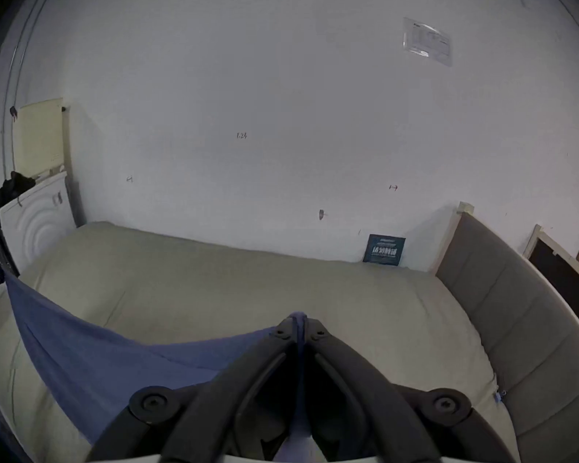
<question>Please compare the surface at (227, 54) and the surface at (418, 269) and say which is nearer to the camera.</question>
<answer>The surface at (227, 54).</answer>
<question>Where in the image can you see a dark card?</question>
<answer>(384, 250)</answer>
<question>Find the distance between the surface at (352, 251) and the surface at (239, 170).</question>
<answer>58.5 centimeters.</answer>
